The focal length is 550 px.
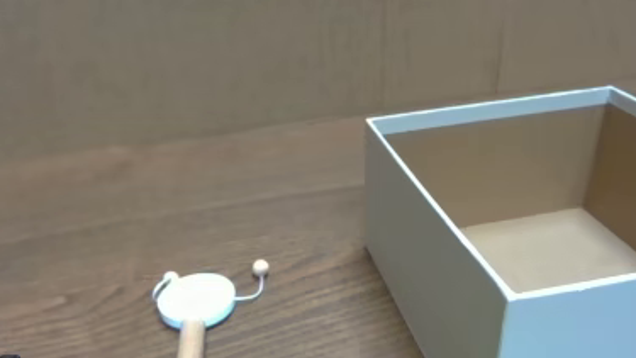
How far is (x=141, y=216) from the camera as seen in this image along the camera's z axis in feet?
1.53

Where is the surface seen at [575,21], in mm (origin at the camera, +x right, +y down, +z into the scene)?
(302, -184, 651)

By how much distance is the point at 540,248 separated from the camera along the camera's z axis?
0.41 m

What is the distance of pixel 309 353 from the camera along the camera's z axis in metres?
0.33

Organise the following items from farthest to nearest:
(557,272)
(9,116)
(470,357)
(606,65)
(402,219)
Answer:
(606,65), (9,116), (557,272), (402,219), (470,357)

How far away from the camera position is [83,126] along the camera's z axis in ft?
1.87

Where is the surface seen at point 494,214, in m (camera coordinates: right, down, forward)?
(0.136, 0.028, 0.427)

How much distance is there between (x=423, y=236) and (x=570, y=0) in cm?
47.6

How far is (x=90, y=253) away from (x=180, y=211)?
8.2 cm

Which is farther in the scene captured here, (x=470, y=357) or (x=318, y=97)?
(x=318, y=97)

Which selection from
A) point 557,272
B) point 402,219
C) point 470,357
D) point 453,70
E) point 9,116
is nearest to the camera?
point 470,357

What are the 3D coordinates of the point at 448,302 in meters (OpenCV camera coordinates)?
(0.064, 0.061, 0.272)

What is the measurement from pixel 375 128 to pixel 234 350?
16.4cm

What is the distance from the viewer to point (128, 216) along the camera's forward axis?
467mm

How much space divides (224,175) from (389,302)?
8.92 inches

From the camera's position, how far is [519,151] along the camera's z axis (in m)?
0.40

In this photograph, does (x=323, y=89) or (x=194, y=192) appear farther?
(x=323, y=89)

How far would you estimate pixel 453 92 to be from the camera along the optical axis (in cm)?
65.6

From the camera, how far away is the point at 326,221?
45.0cm

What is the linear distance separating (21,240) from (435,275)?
13.40 inches

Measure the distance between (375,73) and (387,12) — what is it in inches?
2.63

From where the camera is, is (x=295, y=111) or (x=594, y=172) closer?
(x=594, y=172)

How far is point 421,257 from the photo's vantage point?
0.989 feet
